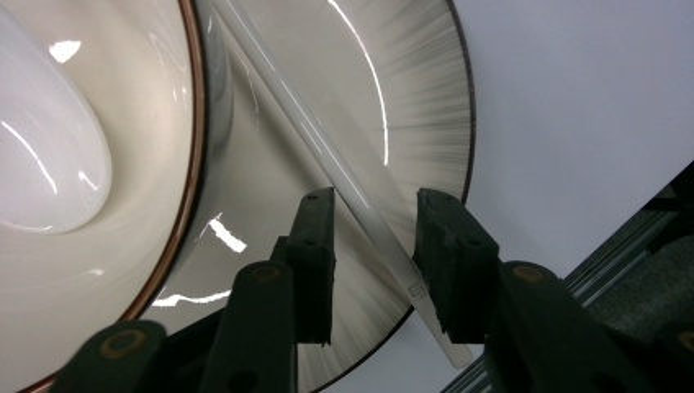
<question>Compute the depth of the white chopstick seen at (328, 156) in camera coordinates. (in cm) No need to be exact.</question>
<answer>9</answer>
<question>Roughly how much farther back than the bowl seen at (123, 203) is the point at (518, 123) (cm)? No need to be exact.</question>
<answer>4</answer>
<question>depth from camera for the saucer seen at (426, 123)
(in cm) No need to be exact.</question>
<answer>12</answer>
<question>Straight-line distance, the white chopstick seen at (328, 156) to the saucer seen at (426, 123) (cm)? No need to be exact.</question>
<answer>4</answer>
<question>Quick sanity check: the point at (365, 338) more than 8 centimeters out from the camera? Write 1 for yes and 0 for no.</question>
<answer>1</answer>
